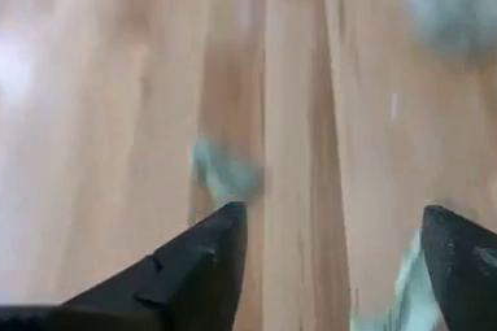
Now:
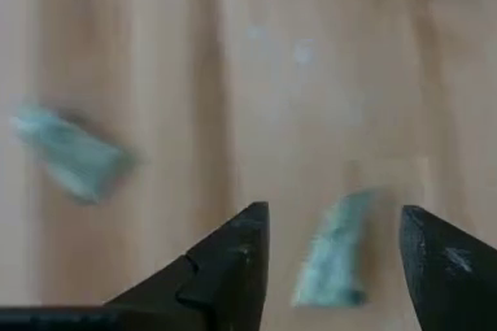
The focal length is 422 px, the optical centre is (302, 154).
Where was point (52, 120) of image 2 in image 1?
[213, 152]
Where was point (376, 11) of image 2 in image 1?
[451, 78]
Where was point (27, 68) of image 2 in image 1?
[197, 117]
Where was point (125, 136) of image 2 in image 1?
[261, 162]
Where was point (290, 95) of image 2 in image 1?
[385, 135]
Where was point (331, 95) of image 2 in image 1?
[418, 135]
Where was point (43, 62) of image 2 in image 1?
[208, 114]
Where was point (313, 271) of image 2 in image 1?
[407, 267]
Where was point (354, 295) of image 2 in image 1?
hidden
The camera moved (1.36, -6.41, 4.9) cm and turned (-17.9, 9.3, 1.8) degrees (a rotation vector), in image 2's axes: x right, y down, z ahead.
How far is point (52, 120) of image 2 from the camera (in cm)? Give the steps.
In image 1: (213, 152)
Lens distortion: small
With the camera's turn undone = (213, 152) rotated by (17.9, -9.3, -1.8) degrees = (129, 16)
Shift in y = 16 - 120 = -104 px
Pixels from centre = 16 - 154 = -138 px
Depth = (focal length × move down - pixels from centre × move ahead) / shift = (422 × (-6.41) - (-138) × 4.9) / (-104) = (-2705.02 - (-676.2)) / (-104) = -2028.82 / (-104) = 19.5 cm
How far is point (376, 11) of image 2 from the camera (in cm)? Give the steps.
In image 1: (451, 78)
Lens distortion: small
With the camera's turn undone = (451, 78) rotated by (17.9, -9.3, -1.8) degrees = (385, -69)
Shift in y = -69 - 11 = -80 px
Pixels from centre = -69 - 154 = -223 px
Depth = (focal length × move down - pixels from centre × move ahead) / shift = (422 × (-6.41) - (-223) × 4.9) / (-80) = (-2705.02 - (-1092.7)) / (-80) = -1612.32 / (-80) = 20.2 cm
